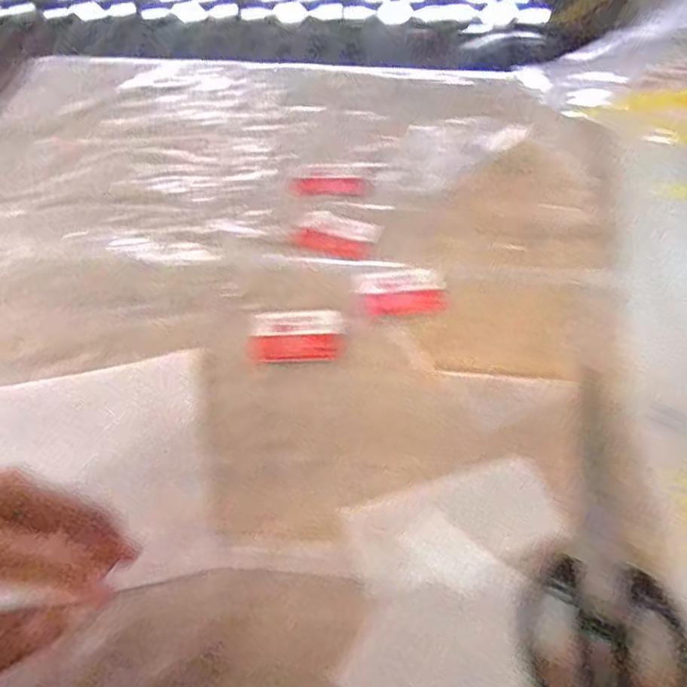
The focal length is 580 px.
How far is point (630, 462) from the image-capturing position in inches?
12.36

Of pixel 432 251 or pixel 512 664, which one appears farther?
pixel 432 251

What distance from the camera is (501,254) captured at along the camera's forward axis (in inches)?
16.12

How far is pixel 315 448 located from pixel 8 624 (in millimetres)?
168

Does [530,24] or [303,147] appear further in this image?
[530,24]

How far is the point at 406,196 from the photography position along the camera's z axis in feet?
1.479

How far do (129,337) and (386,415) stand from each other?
0.564 feet

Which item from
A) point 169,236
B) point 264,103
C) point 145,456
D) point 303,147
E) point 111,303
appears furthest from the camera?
point 264,103

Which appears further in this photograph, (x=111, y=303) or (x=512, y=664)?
(x=111, y=303)

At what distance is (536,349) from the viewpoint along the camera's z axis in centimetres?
35.8

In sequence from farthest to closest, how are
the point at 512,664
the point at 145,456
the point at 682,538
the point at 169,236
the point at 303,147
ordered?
the point at 303,147 > the point at 169,236 > the point at 145,456 > the point at 682,538 > the point at 512,664

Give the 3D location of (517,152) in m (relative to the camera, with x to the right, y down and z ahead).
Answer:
(0.144, -0.157, 0.480)

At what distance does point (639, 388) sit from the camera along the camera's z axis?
1.109ft

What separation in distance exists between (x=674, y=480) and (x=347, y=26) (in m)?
2.560

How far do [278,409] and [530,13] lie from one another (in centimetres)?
249.0

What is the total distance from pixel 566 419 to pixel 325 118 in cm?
33.4

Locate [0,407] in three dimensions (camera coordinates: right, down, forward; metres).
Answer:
(-0.201, 0.037, 0.341)

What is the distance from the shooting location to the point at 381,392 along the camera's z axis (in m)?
0.344

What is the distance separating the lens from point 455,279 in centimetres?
39.8

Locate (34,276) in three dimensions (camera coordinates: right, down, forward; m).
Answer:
(-0.217, -0.047, 0.409)

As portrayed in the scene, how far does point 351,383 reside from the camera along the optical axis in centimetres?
35.0

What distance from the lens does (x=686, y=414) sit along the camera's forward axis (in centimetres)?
33.0

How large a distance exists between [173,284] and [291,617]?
233 mm
